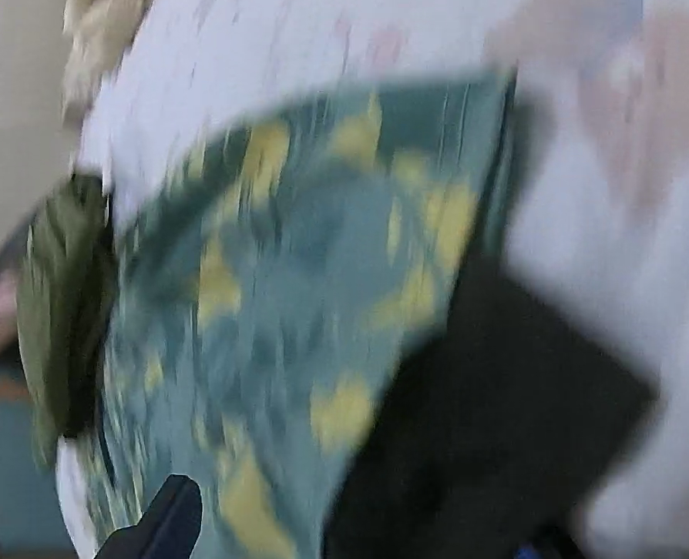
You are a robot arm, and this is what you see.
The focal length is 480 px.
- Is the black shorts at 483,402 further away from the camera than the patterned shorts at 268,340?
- no
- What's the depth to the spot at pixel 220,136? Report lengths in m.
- approx. 0.208m
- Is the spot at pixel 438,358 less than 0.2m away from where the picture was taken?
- yes
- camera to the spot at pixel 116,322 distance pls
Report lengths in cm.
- approx. 34.9cm
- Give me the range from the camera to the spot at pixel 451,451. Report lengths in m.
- approx. 0.101m
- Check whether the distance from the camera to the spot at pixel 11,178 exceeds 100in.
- no
